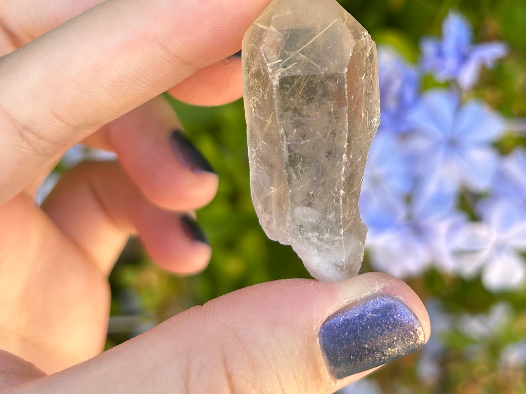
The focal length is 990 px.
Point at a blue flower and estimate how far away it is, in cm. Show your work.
Pixel: (453, 139)
Opposite edges: (418, 99), (490, 180)
Apparent size = sqrt((490 - 418)^2 + (180 - 99)^2) = 108 px
Real size: about 2.3 cm
Distance = focal length * real size / apparent size = 990 * 2.3 / 108 = 21.1 cm
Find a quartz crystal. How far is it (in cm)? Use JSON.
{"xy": [310, 126], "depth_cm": 17.6}
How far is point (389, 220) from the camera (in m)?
0.21
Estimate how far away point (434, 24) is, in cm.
25.8
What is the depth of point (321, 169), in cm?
17.8
